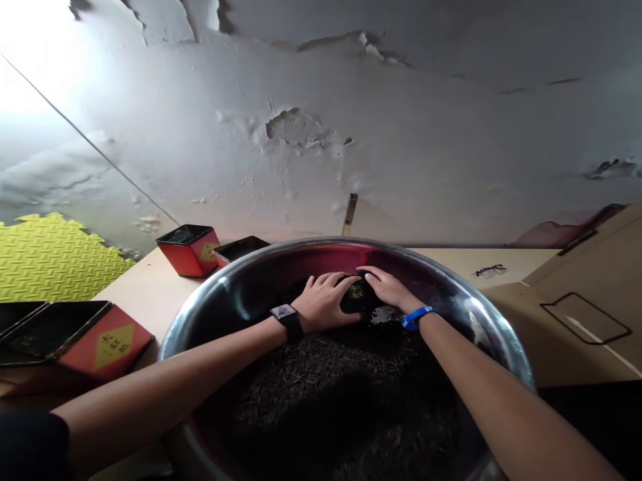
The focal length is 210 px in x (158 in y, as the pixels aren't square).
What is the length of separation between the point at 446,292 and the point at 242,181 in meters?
0.735

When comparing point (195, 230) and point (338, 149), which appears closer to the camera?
point (338, 149)

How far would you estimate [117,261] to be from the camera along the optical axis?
0.922 m

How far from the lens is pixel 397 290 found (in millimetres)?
360

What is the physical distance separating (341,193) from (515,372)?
69.5 centimetres

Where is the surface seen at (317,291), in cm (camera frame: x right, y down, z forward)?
(-0.4, 11.6, 35.9)

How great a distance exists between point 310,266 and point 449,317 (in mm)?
372

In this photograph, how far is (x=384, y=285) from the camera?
1.224ft

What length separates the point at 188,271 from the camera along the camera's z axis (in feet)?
2.218

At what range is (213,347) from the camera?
0.267 m

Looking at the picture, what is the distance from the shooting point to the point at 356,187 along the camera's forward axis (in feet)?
2.412

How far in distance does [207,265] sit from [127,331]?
0.289 meters

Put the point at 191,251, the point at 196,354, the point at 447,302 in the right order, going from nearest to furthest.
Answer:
the point at 196,354
the point at 447,302
the point at 191,251

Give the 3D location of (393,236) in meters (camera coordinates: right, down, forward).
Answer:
(0.321, -0.023, 0.895)

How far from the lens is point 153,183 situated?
0.713 m

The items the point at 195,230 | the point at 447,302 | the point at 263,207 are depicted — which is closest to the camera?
the point at 447,302

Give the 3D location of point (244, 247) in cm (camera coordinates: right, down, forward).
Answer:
(-21.8, 2.7, 62.0)

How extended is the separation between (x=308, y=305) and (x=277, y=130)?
622mm

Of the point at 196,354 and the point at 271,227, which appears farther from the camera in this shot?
the point at 271,227

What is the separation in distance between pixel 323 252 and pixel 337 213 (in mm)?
296

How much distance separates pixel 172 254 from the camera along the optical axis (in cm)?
63.1

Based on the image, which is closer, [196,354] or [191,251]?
[196,354]

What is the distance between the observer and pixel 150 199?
2.465 feet
